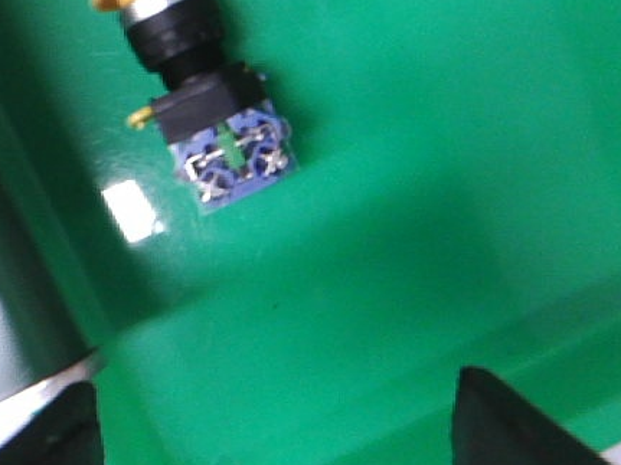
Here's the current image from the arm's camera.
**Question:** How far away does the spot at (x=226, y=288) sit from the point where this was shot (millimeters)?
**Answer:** Approximately 238 millimeters

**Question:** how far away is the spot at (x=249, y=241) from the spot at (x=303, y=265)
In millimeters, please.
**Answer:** Approximately 20 millimeters

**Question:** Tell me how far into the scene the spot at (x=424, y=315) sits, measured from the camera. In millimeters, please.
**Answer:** Approximately 247 millimeters

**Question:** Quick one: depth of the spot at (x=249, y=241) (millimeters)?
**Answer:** Approximately 239 millimeters

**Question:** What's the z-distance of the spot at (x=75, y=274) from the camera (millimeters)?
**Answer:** Approximately 230 millimeters

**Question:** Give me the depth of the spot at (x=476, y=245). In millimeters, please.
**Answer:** Approximately 248 millimeters

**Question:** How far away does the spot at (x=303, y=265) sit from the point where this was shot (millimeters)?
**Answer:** Approximately 241 millimeters

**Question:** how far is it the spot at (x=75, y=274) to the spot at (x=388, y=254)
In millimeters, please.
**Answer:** Approximately 105 millimeters

